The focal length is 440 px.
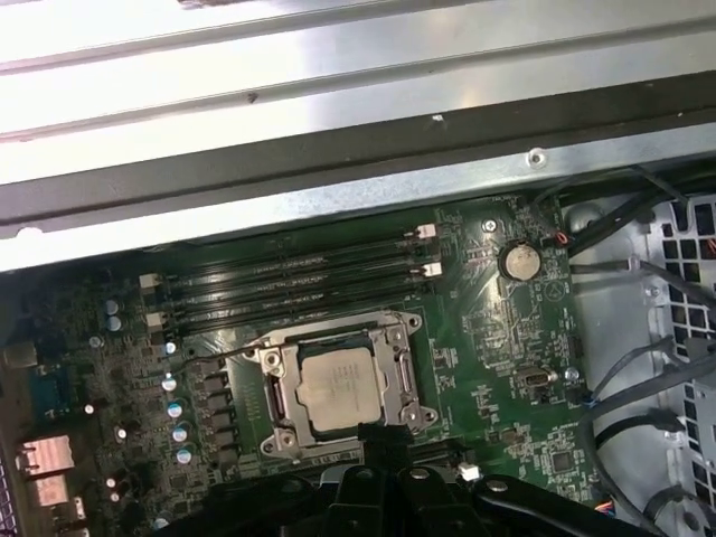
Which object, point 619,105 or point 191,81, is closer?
point 619,105

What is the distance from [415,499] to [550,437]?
0.199m

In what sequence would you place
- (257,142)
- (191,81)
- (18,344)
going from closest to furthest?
(257,142) < (18,344) < (191,81)

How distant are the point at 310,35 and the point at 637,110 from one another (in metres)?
0.219

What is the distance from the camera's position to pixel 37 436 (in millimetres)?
223

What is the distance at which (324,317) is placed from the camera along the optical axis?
0.828 ft

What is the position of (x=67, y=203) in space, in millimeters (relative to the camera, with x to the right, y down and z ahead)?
(-64, -16, 97)

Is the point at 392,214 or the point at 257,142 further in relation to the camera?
the point at 392,214

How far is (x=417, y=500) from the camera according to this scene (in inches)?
3.96

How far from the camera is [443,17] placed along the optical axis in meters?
0.273

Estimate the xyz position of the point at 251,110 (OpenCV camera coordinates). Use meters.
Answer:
(-0.066, -0.101, 0.271)

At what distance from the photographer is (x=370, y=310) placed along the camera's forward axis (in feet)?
0.832

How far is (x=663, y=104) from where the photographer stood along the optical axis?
4.11 inches

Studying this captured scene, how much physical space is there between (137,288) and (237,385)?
0.258ft

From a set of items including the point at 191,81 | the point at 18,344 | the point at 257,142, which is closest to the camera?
the point at 257,142

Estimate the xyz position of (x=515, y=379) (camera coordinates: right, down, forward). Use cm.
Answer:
(9.4, 6.3, 26.2)

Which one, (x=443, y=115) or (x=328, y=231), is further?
(x=328, y=231)

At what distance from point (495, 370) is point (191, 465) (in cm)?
18.5

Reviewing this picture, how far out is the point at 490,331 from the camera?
26.0 centimetres

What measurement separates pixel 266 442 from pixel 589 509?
19.3 cm

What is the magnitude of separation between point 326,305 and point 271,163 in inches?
6.25

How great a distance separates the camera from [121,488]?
9.65 inches

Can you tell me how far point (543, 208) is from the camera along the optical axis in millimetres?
258
